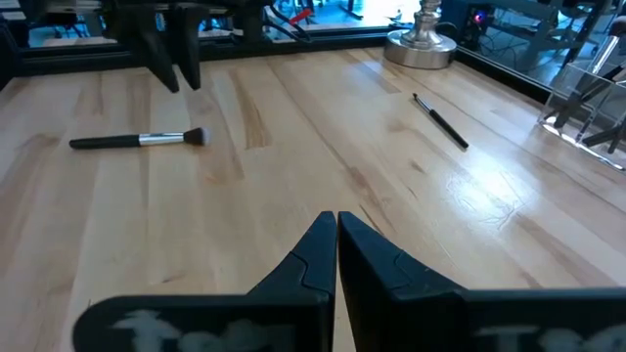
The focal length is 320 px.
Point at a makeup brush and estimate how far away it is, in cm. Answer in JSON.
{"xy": [197, 137], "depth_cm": 34.1}
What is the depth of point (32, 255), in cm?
22.8
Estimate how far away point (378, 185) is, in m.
0.307
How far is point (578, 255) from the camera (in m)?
0.249
